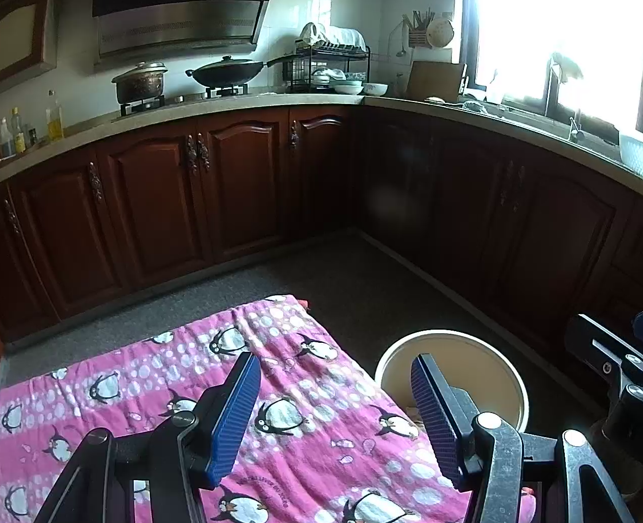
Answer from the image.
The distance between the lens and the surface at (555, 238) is 31.3in.
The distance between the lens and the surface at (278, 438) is 11.1in.
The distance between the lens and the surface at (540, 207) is 32.1in.
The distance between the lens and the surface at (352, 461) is 10.1in.
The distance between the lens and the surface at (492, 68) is 51.4in.
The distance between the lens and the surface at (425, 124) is 44.2in.
